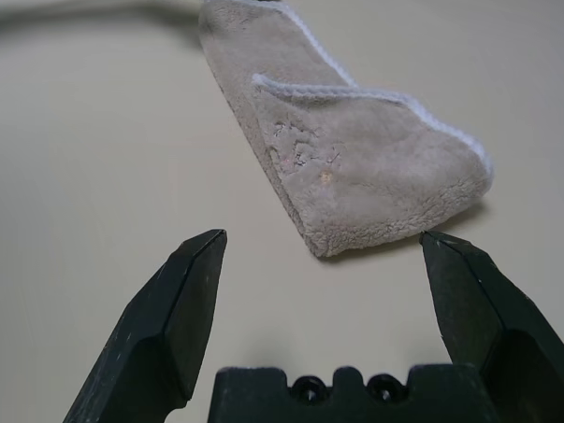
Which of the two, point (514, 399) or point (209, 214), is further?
point (209, 214)

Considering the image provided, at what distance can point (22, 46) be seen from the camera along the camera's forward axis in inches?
13.37

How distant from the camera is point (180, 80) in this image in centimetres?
33.4

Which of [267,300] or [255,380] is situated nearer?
[255,380]

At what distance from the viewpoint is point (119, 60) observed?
0.345 meters

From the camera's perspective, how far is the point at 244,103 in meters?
0.297

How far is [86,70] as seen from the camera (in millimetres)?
326

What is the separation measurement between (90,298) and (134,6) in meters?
0.385

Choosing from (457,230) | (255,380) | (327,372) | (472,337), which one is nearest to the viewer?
(255,380)

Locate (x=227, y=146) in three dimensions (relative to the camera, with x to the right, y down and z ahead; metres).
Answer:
(-0.041, -0.050, 0.281)

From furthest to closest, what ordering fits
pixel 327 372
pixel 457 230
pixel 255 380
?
pixel 457 230
pixel 327 372
pixel 255 380

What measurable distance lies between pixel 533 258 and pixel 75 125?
34.1 centimetres

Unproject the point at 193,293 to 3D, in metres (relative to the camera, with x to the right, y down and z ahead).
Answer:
(-0.023, 0.021, 0.094)

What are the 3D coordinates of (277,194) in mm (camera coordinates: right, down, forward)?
(-3, -11, 253)

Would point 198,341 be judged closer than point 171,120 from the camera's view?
Yes

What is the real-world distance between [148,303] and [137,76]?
0.995 feet

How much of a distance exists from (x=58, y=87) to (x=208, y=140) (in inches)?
5.50

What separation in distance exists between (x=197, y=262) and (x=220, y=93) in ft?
0.850

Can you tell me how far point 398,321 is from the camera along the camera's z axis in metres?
0.202

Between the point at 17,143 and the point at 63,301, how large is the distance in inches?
5.40

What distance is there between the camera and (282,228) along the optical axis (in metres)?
0.235

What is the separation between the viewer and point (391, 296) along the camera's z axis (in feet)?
0.697

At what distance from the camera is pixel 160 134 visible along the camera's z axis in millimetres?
280
